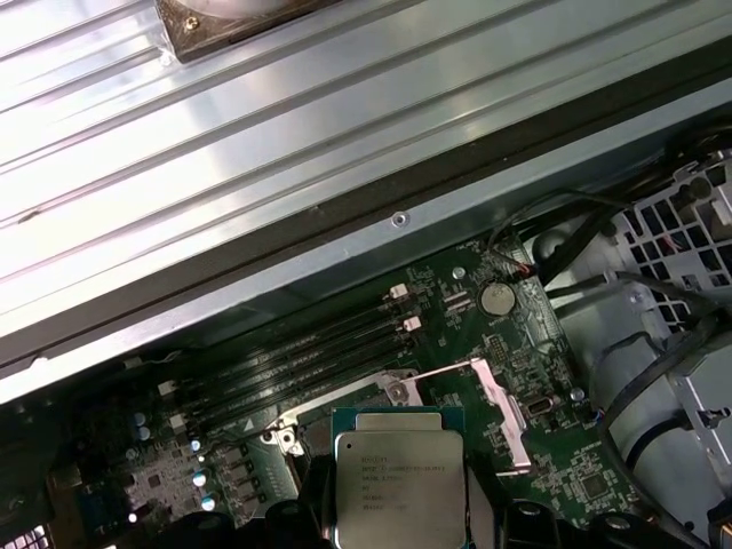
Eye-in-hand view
Let me know whether point column 658, row 475 is farther from the camera than 17 cm.
A) Yes
B) No
A)

please estimate depth for point column 721, row 374
A) 10 cm
B) 27 cm
C) 19 cm
D) 13 cm
C)

What's the depth of point column 281, row 418 in this frame?
A) 56 cm
B) 27 cm
B)

